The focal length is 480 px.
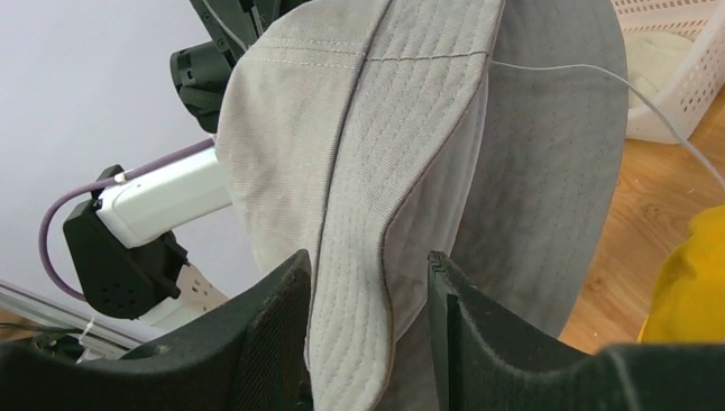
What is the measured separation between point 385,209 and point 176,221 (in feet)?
1.120

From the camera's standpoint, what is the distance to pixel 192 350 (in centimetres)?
7.4

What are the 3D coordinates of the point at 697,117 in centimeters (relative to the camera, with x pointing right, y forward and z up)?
(35.6, 48.6, 9.3)

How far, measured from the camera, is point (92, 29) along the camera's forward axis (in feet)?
2.291

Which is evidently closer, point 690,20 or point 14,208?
point 690,20

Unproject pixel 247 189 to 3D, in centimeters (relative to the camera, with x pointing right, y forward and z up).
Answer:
(-5.0, 21.3, 0.7)

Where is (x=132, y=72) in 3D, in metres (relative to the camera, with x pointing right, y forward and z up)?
(-0.339, 0.730, 0.198)

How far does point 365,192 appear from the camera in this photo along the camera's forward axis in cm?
16.3

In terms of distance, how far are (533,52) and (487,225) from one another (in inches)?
2.56

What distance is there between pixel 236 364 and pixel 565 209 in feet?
0.453

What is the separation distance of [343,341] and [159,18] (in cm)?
69.2

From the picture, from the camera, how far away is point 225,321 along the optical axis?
0.091 metres

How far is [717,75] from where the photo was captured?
478mm

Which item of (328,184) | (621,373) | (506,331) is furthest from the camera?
(328,184)

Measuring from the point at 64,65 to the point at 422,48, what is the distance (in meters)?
0.722

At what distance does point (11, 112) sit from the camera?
721mm

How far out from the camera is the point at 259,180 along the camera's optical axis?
0.209 meters

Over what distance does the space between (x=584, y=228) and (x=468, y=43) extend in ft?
0.258

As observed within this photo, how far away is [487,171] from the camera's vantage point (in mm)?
175

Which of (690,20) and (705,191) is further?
(690,20)

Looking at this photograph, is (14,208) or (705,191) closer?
(705,191)

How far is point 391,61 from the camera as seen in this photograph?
0.546 ft

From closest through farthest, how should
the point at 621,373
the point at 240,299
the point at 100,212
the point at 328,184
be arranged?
the point at 621,373
the point at 240,299
the point at 328,184
the point at 100,212
